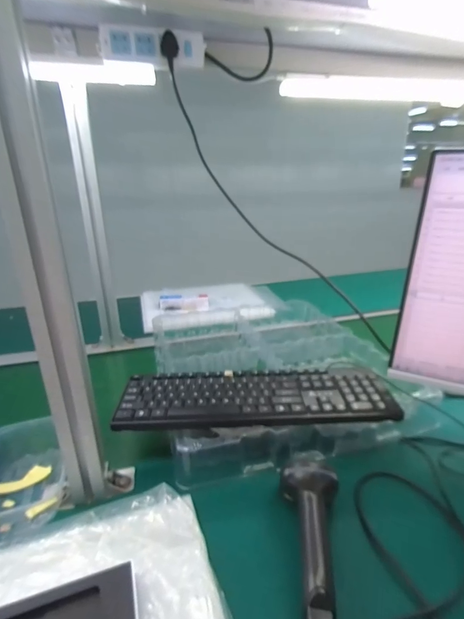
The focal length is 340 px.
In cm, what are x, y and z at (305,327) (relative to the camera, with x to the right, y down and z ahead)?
(20.7, 5.0, 94.8)

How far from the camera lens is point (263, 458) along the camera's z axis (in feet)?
1.604

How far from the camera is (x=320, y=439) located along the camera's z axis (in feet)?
1.654

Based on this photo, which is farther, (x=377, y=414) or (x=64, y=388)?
(x=377, y=414)

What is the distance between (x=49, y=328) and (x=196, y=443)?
24.2 cm

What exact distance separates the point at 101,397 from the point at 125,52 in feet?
2.433

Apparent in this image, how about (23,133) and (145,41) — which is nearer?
(23,133)

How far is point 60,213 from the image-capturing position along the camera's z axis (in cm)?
67.8

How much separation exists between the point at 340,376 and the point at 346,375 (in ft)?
0.036

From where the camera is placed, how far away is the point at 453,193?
40.1cm

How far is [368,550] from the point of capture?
0.373 m

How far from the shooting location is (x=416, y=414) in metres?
0.582

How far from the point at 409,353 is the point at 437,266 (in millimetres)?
135

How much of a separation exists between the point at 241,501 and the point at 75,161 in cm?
69.4

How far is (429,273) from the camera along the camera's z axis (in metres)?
0.441

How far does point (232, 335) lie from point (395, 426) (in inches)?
17.59

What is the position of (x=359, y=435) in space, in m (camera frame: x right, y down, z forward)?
(0.199, 0.197, 0.525)

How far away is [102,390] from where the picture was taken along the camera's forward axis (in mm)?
855

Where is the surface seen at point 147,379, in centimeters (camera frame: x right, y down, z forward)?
(-14.3, 11.8, 56.8)

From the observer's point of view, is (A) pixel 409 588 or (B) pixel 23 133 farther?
(A) pixel 409 588

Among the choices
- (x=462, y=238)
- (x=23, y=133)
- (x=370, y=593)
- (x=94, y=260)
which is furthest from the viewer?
(x=94, y=260)

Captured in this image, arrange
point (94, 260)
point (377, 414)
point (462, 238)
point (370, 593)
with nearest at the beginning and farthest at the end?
point (370, 593) < point (462, 238) < point (377, 414) < point (94, 260)

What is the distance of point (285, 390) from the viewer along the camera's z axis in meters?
0.519
